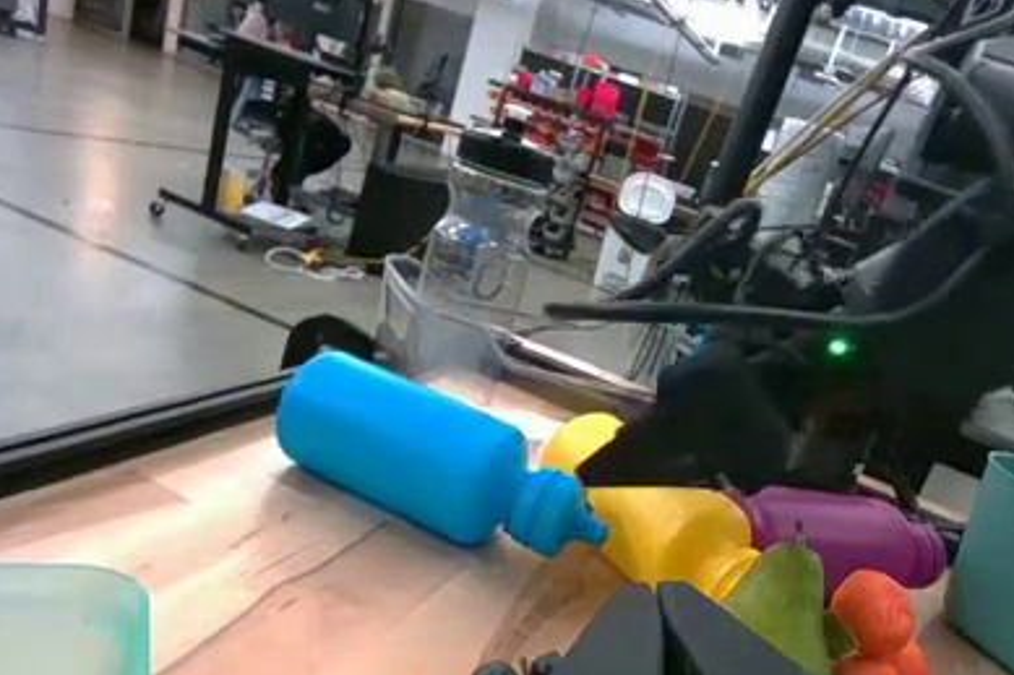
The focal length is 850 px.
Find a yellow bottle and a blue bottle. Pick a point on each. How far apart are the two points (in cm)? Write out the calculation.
Yellow bottle: pixel (681, 535), depth ≈ 46.5 cm
Blue bottle: pixel (379, 433), depth ≈ 47.1 cm
Offset in the image plane ≈ 17.7 cm
Depth offset = 47.1 - 46.5 = 0.6 cm
Total distance = √(offset in the image plane² + depth offset²) = √(17.7² + 0.6²) = 17.7 cm
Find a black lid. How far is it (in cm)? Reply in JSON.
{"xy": [496, 149], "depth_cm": 58.2}
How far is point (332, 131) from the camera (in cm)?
432.6
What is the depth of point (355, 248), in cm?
444.5
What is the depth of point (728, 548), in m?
0.471
